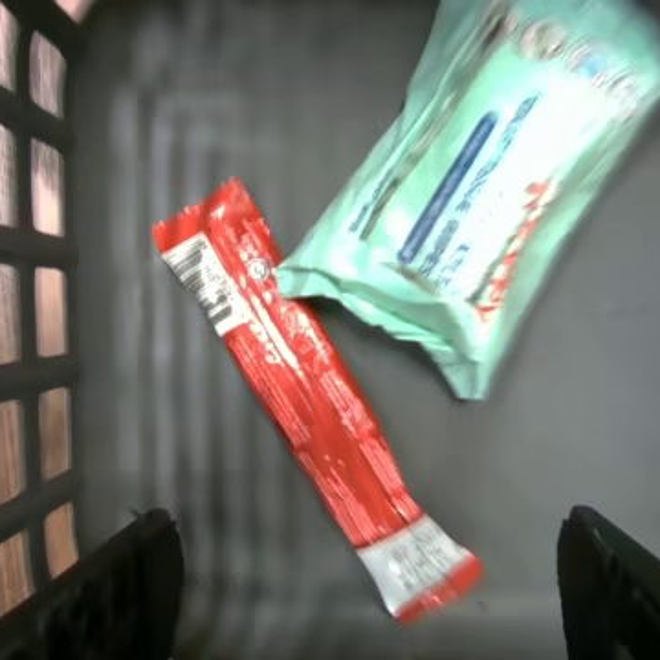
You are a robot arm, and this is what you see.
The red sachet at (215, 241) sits 7.9 inches from the camera.
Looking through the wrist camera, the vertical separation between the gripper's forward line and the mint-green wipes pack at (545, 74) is 2.5 inches up.
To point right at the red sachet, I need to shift 2.1 inches to the left and 0.4 inches up.
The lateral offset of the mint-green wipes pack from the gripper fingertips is 2.2 inches to the right.
